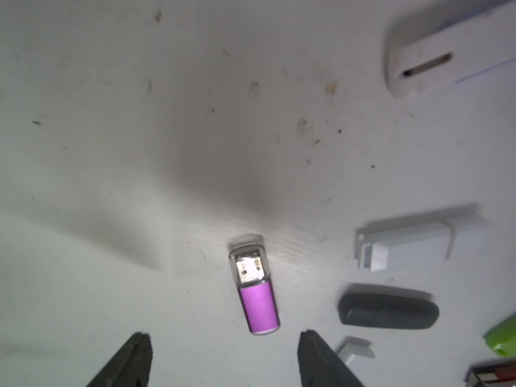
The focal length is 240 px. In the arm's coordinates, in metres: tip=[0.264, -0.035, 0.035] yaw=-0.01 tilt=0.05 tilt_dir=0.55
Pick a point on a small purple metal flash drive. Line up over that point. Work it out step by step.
Small purple metal flash drive: pixel (254, 292)
Where the gripper would land: (226, 286)
Gap right in the picture ~ 0.013 m
Gap up in the picture ~ 0.003 m
Picture right, in the arm's axes = (cos(yaw), sin(yaw)) = (cos(-0.01), sin(-0.01)) = (1.000, -0.010)
Picture up, in the arm's axes = (-sin(yaw), cos(yaw)) = (0.010, 1.000)
Move = gap right * picture right + gap up * picture up = 0.013 * (1.000, -0.010) + 0.003 * (0.010, 1.000) = (0.013, 0.003) m
Target = tip + move = (0.264, -0.035) + (0.013, 0.003) = (0.277, -0.032) m
Distance to move = sqrt(0.013**2 + 0.003**2) = 0.013 m
Lined up already (within 0.02 m)? 0.013 < 0.02, so yes
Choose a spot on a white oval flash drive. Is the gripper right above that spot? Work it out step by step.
White oval flash drive: pixel (478, 47)
Where the gripper would land: (226, 286)
Gap right in the picture ~ 0.083 m
Gap up in the picture ~ 0.098 m
Picture right, in the arm's axes = (cos(yaw), sin(yaw)) = (cos(-0.01), sin(-0.01)) = (1.000, -0.010)
Picture up, in the arm's axes = (-sin(yaw), cos(yaw)) = (0.010, 1.000)
Move = gap right * picture right + gap up * picture up = 0.083 * (1.000, -0.010) + 0.098 * (0.010, 1.000) = (0.084, 0.097) m
Target = tip + move = (0.264, -0.035) + (0.084, 0.097) = (0.348, 0.062) m
Distance to move = sqrt(0.084**2 + 0.097**2) = 0.128 m
Lined up (within 0.02 m)? 0.128 >= 0.02, so no
